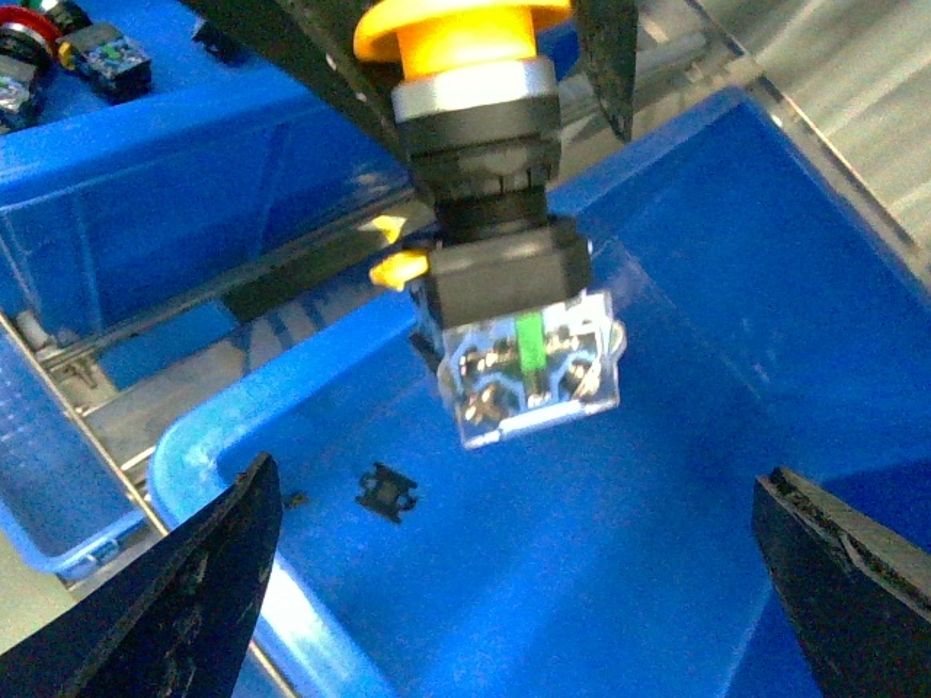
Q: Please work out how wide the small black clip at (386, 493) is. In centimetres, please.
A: 3.8 centimetres.
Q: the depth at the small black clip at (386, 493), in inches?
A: 14.0 inches.
